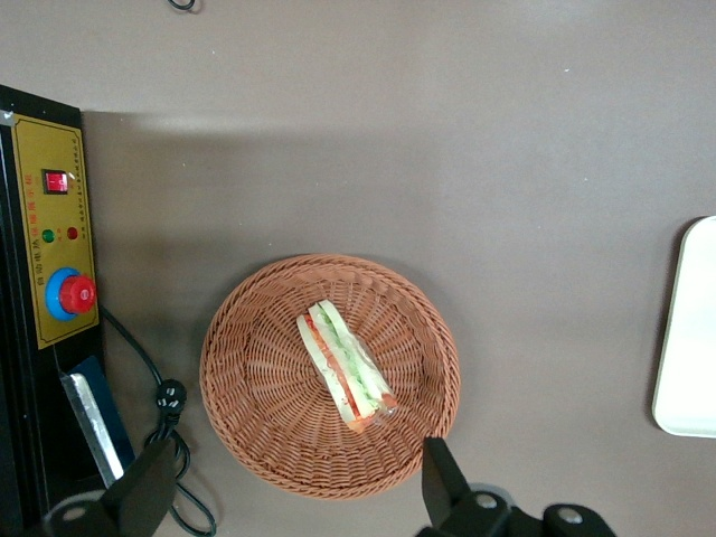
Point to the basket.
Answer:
(253, 432)

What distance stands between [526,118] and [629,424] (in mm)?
389

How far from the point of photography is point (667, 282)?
500mm

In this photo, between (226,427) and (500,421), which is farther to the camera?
(500,421)

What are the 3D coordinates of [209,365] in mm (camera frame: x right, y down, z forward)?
(-171, 103, 488)

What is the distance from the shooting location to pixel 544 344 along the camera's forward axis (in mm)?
519

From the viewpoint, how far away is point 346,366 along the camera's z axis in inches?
17.15

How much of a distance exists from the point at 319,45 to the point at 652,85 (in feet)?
1.207

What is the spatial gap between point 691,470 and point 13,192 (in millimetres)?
797

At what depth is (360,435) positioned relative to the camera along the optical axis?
0.537 meters

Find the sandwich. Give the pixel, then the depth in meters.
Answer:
(345, 364), 0.438 meters

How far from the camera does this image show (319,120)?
49.4 cm

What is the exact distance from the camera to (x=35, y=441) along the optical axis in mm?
416

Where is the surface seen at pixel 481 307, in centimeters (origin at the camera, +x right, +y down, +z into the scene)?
(14.3, 3.9, 51.6)

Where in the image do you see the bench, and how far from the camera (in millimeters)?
(449, 135), 489 millimeters

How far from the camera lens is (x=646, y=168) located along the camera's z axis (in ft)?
1.584

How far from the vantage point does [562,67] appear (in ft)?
1.549

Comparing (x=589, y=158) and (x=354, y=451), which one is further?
(x=354, y=451)

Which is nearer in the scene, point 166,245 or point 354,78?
point 354,78

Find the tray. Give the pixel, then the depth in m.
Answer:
[684,336], 0.504 m

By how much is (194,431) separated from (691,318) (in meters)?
0.623
